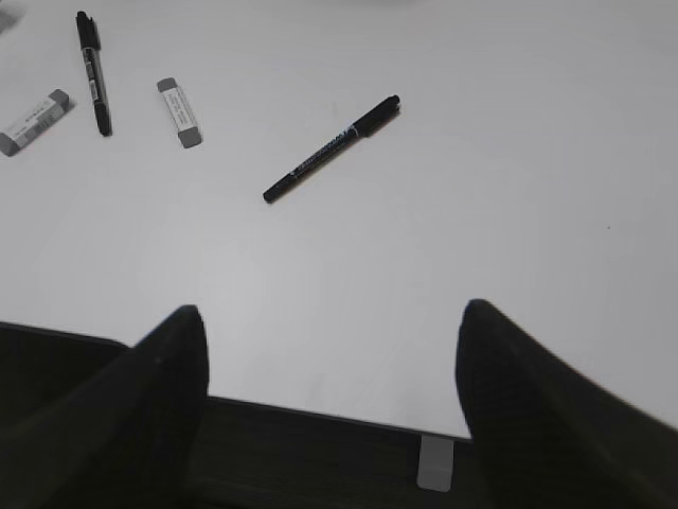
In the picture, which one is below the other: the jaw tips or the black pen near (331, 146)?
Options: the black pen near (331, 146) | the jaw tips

the jaw tips

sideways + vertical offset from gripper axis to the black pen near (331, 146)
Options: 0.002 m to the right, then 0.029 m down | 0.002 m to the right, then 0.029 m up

0.002 m to the right, then 0.029 m down

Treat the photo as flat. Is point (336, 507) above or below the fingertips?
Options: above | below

below

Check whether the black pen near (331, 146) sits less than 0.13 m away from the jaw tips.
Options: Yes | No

No

